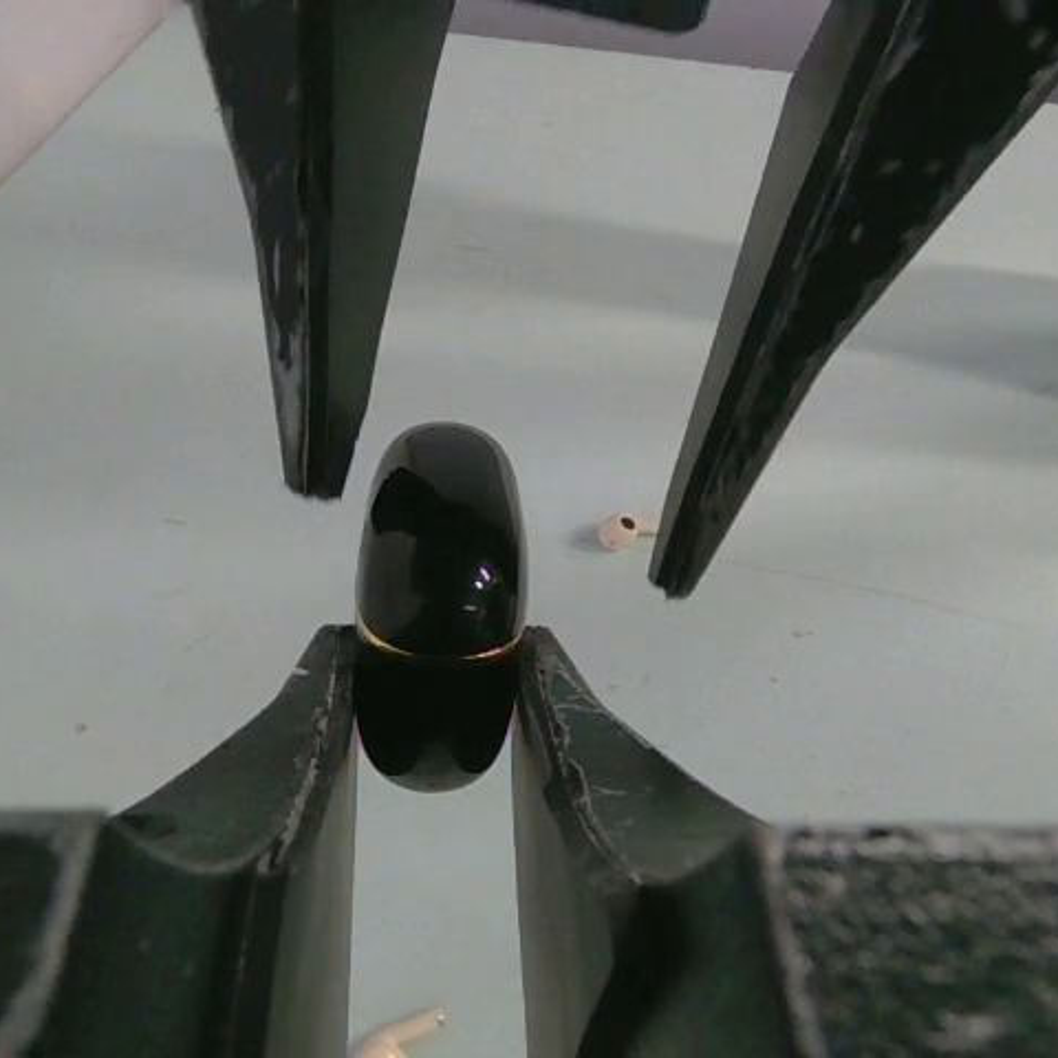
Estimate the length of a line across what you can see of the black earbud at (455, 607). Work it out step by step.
Physical size ≈ 2.2 cm
Endpoints: (359, 603), (524, 610)
Size in pixels = sqrt((524 - 359)^2 + (610 - 603)^2) = 165 px
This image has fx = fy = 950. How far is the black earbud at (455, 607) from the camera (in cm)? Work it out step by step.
Distance from the camera = focal length * physical size / size in pixels = 950 * 2.2 / 165 = 12.7 cm
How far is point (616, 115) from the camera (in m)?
0.633
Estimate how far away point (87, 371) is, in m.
0.502
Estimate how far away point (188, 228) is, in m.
0.576
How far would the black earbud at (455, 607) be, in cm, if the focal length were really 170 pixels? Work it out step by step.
Distance from the camera = focal length * physical size / size in pixels = 170 * 2.2 / 165 = 2.3 cm
